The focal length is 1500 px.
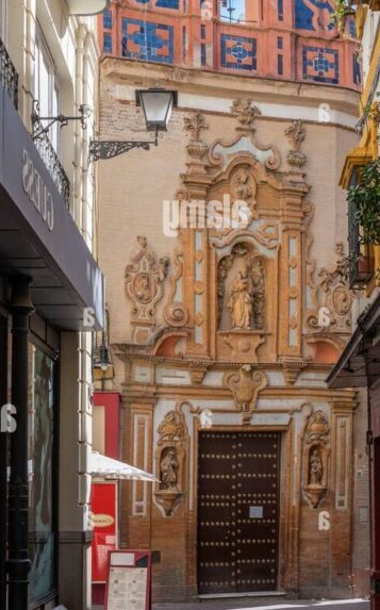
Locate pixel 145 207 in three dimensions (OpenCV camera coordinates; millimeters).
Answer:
(-825, -1808, 27635)

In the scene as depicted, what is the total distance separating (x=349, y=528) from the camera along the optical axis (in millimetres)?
27852

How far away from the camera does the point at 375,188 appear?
1156 centimetres

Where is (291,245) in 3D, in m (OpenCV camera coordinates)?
(1.93, -1.14, 28.60)

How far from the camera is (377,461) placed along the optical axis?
15.9 metres

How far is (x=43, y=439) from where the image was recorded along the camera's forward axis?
16.7m

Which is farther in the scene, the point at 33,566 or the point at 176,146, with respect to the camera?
the point at 176,146

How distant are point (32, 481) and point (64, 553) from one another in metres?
2.53

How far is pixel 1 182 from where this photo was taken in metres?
9.64

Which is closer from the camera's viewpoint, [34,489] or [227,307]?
[34,489]

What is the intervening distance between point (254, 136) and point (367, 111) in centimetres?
1186

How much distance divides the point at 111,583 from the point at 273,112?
1135 centimetres

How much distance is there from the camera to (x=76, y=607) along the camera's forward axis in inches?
704

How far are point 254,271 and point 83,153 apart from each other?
9.60 m

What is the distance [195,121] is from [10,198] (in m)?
18.1

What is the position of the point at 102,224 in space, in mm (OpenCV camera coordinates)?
(-1593, -1477, 27342)

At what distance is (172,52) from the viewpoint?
28.2 m

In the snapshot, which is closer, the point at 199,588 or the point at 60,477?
the point at 60,477

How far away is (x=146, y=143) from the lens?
18.7 m

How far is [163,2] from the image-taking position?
28.4m

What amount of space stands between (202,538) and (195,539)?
0.43m
